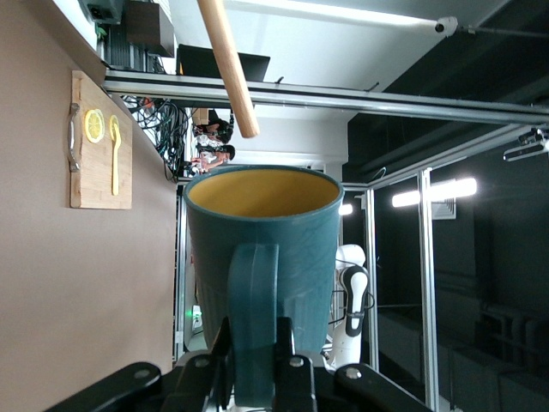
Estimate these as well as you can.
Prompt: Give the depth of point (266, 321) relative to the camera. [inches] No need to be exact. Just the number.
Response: 5

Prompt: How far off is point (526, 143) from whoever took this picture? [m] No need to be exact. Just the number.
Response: 0.86

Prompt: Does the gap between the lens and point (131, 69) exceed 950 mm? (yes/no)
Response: no

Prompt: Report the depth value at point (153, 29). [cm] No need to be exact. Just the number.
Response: 71

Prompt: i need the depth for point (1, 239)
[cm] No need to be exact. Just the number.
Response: 39

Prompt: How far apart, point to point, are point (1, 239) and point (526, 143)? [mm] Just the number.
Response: 1108

